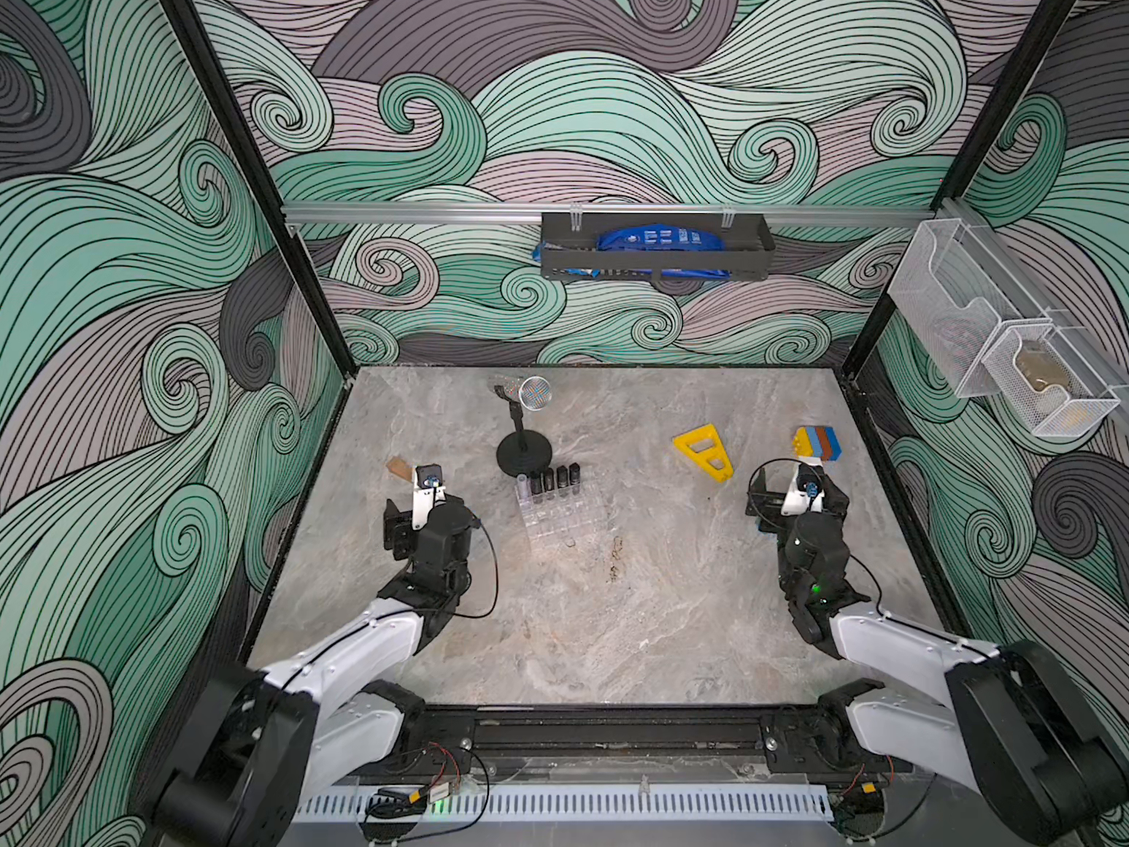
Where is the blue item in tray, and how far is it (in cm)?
(646, 238), 94.5 cm
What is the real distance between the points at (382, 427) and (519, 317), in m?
0.376
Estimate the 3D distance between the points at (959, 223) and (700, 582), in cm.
74.1
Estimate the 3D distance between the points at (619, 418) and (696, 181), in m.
0.485
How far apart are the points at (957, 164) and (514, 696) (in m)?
1.131
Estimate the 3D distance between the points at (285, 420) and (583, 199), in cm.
70.3
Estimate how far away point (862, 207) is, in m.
0.974
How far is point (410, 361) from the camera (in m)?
1.266
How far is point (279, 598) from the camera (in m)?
0.888
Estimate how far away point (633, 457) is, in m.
1.074
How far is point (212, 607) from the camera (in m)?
0.813
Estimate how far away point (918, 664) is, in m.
0.516
